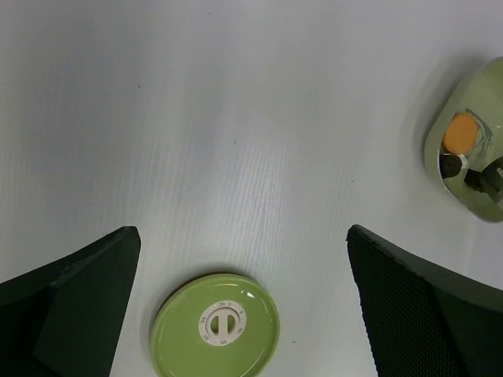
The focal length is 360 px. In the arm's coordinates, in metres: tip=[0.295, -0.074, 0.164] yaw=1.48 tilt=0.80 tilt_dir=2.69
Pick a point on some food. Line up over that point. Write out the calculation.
Food: at (459, 139)
Going straight down, the gripper lands at: (179, 189)
Error right in the image ≈ 0.283 m
Error up in the image ≈ 0.037 m
Image right, in the arm's axes = (cos(yaw), sin(yaw)) = (cos(1.48), sin(1.48)) = (0.091, 0.996)
Image up, in the arm's axes = (-sin(yaw), cos(yaw)) = (-0.996, 0.091)
Move = error right × image right + error up × image up = 0.283 × (0.091, 0.996) + 0.037 × (-0.996, 0.091) = (-0.011, 0.285) m
New position = tip + move = (0.295, -0.074) + (-0.011, 0.285) = (0.284, 0.211) m
Distance to move = √((-0.011)² + 0.285²) = 0.285 m
Lined up before moving (within 0.02 m)? 0.285 ≥ 0.02, so no
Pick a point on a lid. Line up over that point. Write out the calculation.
Lid: at (216, 331)
Going straight down, the gripper lands at: (179, 189)
Error right in the image ≈ 0.027 m
Error up in the image ≈ -0.126 m
Image right, in the arm's axes = (cos(yaw), sin(yaw)) = (cos(1.48), sin(1.48)) = (0.091, 0.996)
Image up, in the arm's axes = (-sin(yaw), cos(yaw)) = (-0.996, 0.091)
Move = error right × image right + error up × image up = 0.027 × (0.091, 0.996) + (-0.126) × (-0.996, 0.091) = (0.128, 0.015) m
New position = tip + move = (0.295, -0.074) + (0.128, 0.015) = (0.423, -0.059) m
Distance to move = √(0.128² + 0.015²) = 0.129 m
Lined up before moving (within 0.02 m)? 0.129 ≥ 0.02, so no
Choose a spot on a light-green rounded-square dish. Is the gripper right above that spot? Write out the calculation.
Light-green rounded-square dish: at (492, 93)
Going straight down, the gripper lands at: (179, 189)
Error right in the image ≈ 0.321 m
Error up in the image ≈ 0.083 m
Image right, in the arm's axes = (cos(yaw), sin(yaw)) = (cos(1.48), sin(1.48)) = (0.091, 0.996)
Image up, in the arm's axes = (-sin(yaw), cos(yaw)) = (-0.996, 0.091)
Move = error right × image right + error up × image up = 0.321 × (0.091, 0.996) + 0.083 × (-0.996, 0.091) = (-0.053, 0.327) m
New position = tip + move = (0.295, -0.074) + (-0.053, 0.327) = (0.242, 0.253) m
Distance to move = √((-0.053)² + 0.327²) = 0.331 m
Lined up (within 0.02 m)? 0.331 ≥ 0.02, so no
